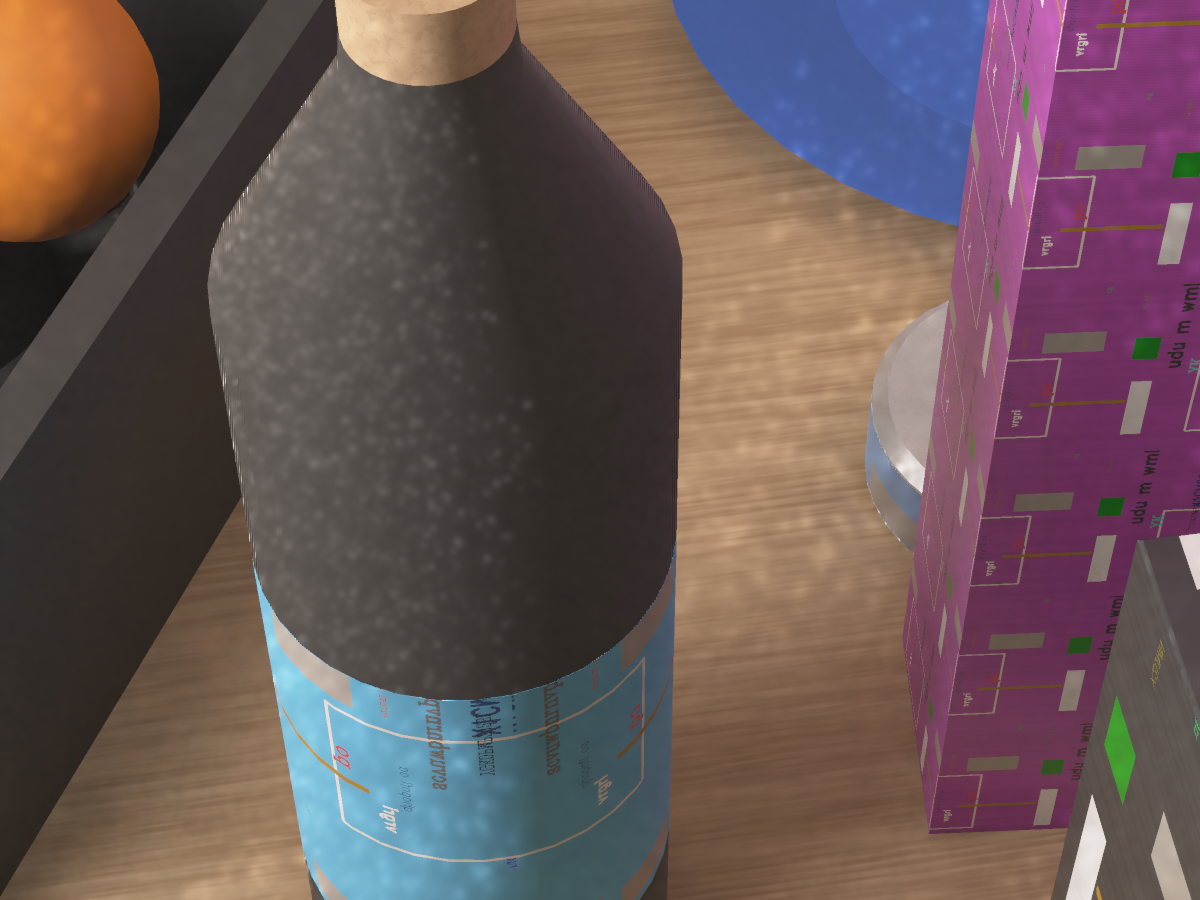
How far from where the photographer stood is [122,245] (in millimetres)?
682

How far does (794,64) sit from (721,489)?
15.8 centimetres

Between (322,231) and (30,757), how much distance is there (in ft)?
0.85

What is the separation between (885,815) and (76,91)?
271 mm

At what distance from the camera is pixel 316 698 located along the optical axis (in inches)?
22.87

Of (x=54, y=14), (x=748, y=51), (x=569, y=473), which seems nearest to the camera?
(x=569, y=473)

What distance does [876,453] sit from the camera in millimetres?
764

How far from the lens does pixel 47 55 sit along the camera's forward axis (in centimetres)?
69.1

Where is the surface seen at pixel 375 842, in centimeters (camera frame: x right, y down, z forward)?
(-4.8, 8.5, 61.3)

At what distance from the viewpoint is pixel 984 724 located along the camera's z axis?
2.225 feet

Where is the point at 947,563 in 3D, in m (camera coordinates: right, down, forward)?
(0.081, 0.027, 0.666)

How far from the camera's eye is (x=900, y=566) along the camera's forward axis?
2.526ft

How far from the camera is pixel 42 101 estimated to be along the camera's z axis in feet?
2.27

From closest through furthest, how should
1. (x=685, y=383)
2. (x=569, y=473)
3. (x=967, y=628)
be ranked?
(x=569, y=473)
(x=967, y=628)
(x=685, y=383)

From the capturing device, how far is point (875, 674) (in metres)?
0.75

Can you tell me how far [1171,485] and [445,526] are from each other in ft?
0.58

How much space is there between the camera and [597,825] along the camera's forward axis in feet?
2.02

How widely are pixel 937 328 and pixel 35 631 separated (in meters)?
0.26

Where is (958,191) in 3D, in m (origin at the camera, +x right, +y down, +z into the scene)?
(0.105, -0.076, 0.835)

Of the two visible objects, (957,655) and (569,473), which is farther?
(957,655)

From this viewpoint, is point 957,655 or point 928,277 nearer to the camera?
point 957,655

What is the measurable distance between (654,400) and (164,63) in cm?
32.5
